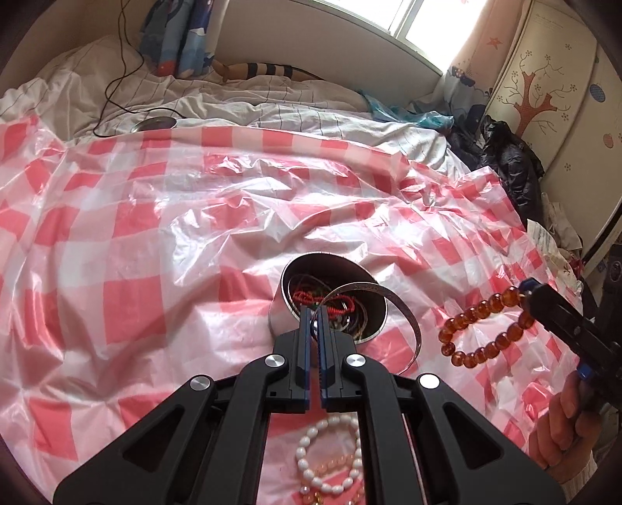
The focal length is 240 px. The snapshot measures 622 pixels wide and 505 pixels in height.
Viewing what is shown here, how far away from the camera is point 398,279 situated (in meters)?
0.281

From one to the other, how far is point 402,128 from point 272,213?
0.703 meters

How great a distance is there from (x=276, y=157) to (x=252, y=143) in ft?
0.186

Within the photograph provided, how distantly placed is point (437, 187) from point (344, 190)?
363mm

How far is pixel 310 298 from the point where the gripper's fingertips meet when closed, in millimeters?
85

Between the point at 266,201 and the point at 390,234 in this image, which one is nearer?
the point at 266,201

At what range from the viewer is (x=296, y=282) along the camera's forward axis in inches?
8.64

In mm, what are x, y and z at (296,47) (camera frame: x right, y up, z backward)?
(-50, 819, -691)

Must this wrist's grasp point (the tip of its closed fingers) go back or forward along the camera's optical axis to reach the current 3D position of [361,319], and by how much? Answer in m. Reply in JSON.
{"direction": "forward", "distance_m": 0.083}

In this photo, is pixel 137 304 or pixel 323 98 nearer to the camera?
pixel 137 304

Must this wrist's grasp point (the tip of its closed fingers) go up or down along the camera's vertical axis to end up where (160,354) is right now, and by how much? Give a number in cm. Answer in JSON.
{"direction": "down", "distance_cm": 4.5}

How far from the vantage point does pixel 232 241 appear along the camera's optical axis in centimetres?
23.6

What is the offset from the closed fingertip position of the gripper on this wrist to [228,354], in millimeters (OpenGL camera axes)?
(-62, -43, -35)

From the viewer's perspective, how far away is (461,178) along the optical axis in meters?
0.665

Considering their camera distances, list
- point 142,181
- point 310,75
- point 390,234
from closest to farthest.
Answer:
point 142,181 < point 390,234 < point 310,75

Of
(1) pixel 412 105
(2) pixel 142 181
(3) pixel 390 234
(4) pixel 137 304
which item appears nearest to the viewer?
(4) pixel 137 304

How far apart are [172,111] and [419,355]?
63.9 cm

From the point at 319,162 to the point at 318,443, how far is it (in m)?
0.418

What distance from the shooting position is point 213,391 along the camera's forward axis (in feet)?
0.200

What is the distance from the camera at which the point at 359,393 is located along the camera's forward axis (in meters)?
0.066

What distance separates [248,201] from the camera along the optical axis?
0.936 feet

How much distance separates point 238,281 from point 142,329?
0.336ft

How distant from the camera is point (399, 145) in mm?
678

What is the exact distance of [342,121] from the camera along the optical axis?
608mm

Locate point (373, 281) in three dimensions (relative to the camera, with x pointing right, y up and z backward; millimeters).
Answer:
(63, -27, -226)

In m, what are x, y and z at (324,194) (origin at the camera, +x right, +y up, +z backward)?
(0.024, 0.094, -0.374)

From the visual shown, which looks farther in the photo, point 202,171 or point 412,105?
point 412,105
